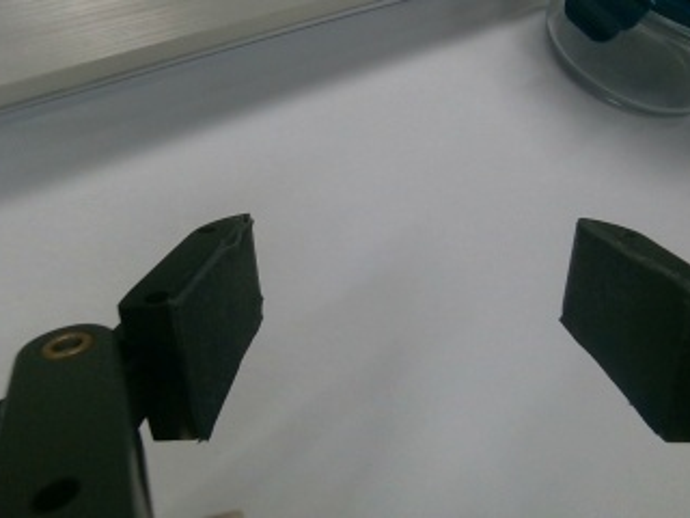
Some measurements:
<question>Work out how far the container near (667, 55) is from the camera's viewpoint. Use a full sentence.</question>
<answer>The scene depth at the container near (667, 55) is 30.3 centimetres.</answer>
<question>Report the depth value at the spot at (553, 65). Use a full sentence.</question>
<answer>Measured from the camera, the spot at (553, 65) is 29.2 centimetres away.</answer>
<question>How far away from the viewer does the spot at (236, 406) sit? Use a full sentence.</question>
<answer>Along the camera's viewing axis, the spot at (236, 406) is 16.2 centimetres out.</answer>
